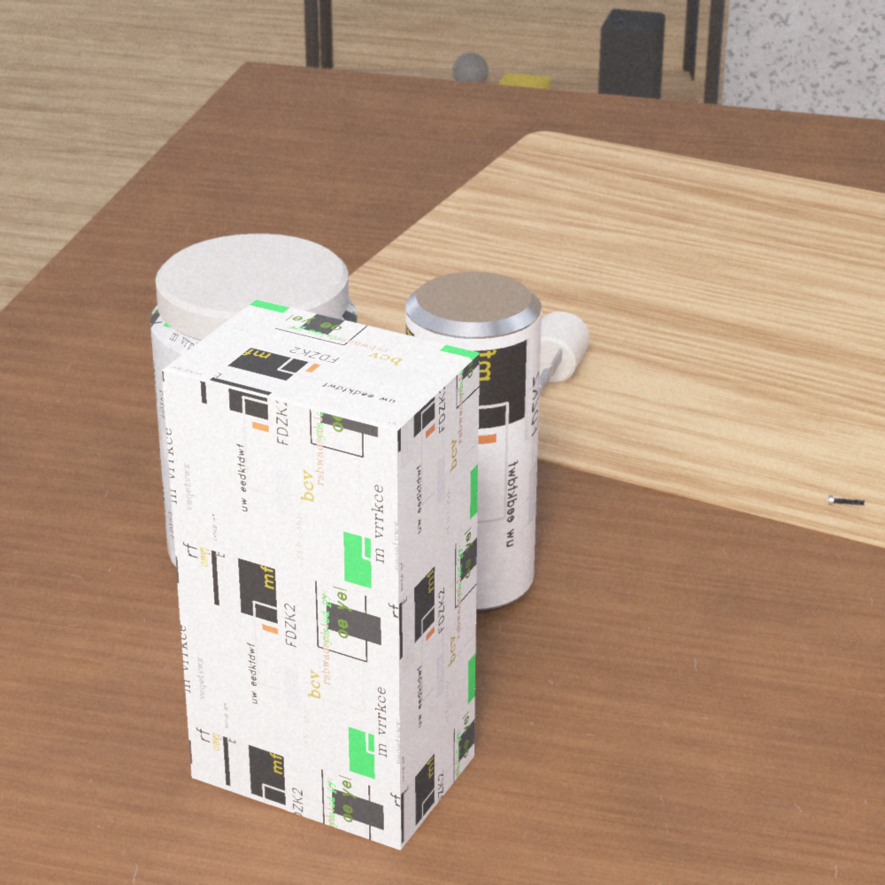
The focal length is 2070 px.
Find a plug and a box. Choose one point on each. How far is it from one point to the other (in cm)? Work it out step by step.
Plug: pixel (561, 346), depth ≈ 101.0 cm
Box: pixel (327, 565), depth ≈ 68.1 cm
Difference in the image plane ≈ 13.0 cm
Depth difference = 101.0 - 68.1 = 32.9 cm
Straight-line distance = sqrt(difference in the image plane^2 + depth difference^2) = sqrt(13.0^2 + 32.9^2) = 35.4 cm
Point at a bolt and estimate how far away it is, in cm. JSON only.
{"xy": [844, 501], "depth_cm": 92.3}
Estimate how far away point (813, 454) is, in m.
0.964
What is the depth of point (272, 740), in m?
0.732
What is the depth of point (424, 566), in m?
0.687
